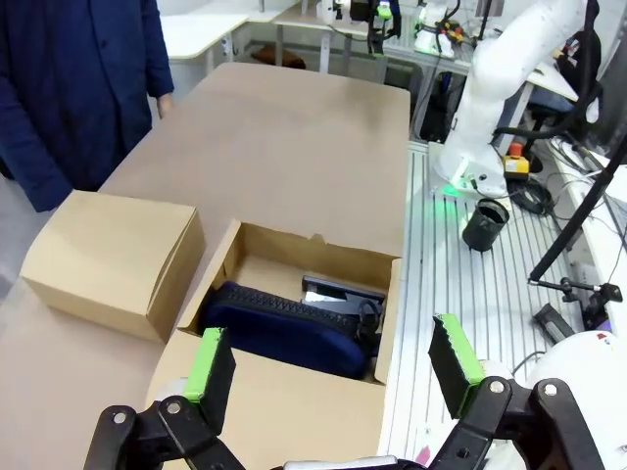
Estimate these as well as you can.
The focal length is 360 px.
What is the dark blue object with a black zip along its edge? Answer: It is a zipped case or pouch.
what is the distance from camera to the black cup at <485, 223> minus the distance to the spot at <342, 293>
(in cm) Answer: 24.2
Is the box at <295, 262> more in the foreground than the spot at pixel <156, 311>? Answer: no
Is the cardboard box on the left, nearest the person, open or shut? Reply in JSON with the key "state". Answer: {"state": "shut"}
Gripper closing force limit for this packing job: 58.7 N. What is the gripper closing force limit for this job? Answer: The gripper closing force limit is 58.7 N.
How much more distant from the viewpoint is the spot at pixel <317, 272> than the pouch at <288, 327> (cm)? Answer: 15.5
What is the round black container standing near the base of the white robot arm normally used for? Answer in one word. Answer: Holding
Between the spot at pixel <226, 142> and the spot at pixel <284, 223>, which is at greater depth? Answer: spot at pixel <226, 142>
